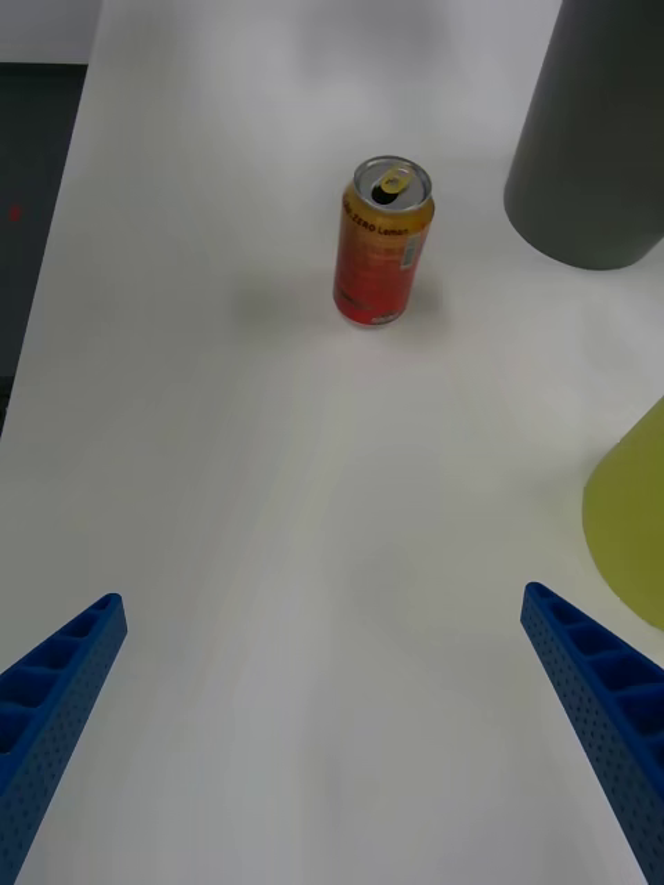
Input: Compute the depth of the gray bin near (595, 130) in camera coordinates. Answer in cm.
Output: The depth is 40.8 cm.
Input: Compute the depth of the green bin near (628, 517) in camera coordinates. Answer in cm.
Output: The depth is 34.9 cm.
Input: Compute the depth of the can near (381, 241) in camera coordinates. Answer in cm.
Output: The depth is 37.4 cm.
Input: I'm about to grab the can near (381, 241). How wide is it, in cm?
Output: Close to 6.1 cm.
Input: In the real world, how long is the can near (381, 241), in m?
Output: It measures roughly 0.126 m.
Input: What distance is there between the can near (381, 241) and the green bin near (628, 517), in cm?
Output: Looks like 24.6 cm.
